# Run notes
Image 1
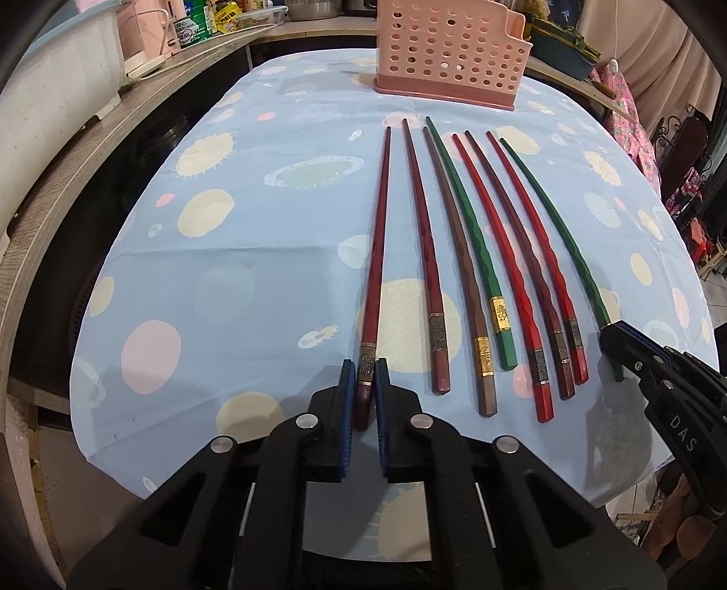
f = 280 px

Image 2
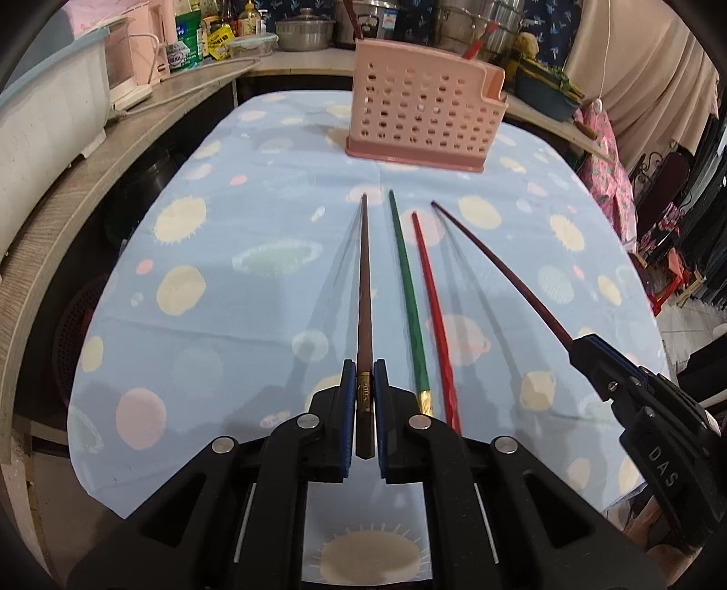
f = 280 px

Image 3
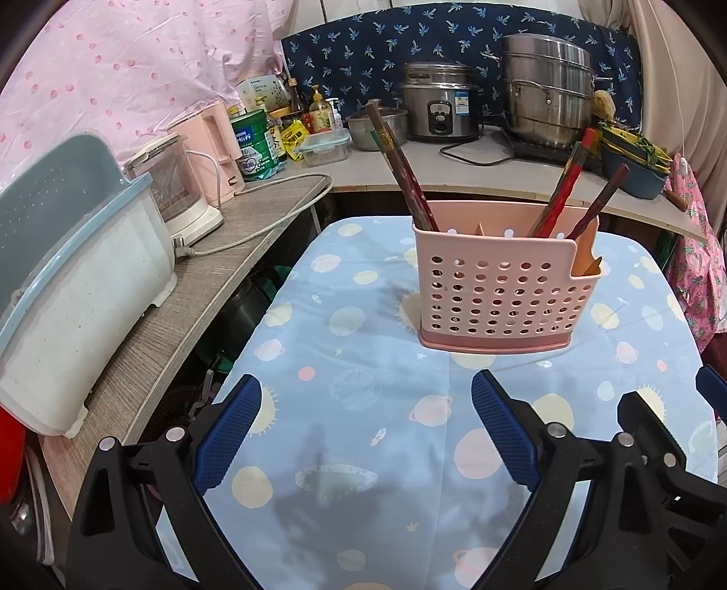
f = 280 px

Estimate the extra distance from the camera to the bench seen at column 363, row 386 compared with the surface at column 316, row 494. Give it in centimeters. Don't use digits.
Eight centimetres

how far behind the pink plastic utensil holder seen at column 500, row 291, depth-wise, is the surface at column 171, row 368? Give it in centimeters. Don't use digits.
Four centimetres

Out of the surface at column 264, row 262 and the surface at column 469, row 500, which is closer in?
The surface at column 469, row 500

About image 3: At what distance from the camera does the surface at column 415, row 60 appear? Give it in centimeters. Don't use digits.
Seventy-five centimetres

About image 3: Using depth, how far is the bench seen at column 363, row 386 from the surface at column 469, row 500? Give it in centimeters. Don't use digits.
Sixteen centimetres

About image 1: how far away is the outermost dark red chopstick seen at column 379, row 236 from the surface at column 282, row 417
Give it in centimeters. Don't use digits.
Eleven centimetres

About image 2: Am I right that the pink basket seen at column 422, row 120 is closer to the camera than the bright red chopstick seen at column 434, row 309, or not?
Nope

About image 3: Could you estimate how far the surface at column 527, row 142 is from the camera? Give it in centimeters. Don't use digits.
Fifty-nine centimetres

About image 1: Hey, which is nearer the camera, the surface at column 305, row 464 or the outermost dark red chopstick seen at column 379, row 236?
The surface at column 305, row 464

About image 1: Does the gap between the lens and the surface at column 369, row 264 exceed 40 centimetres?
Nope

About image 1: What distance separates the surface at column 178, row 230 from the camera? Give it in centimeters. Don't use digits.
Seventeen centimetres

